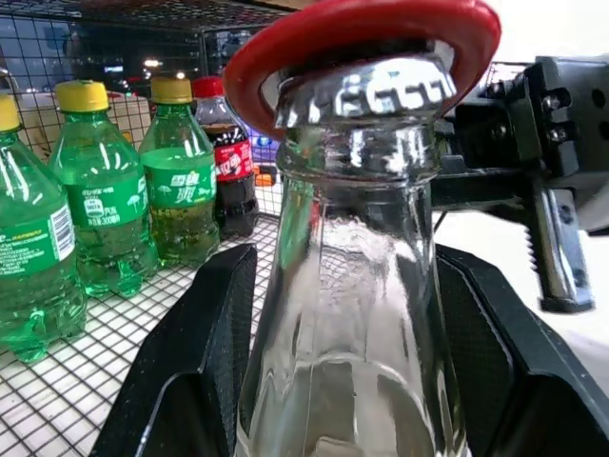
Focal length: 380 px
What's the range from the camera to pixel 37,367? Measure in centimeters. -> Looks like 23.9 cm.
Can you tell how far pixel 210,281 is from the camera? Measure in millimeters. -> Approximately 78 mm.
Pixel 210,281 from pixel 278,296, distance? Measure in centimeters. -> I get 1.5 cm.
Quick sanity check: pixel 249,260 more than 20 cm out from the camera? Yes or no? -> No
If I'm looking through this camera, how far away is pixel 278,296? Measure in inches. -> Depth: 3.0 in.
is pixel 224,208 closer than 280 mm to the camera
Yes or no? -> No
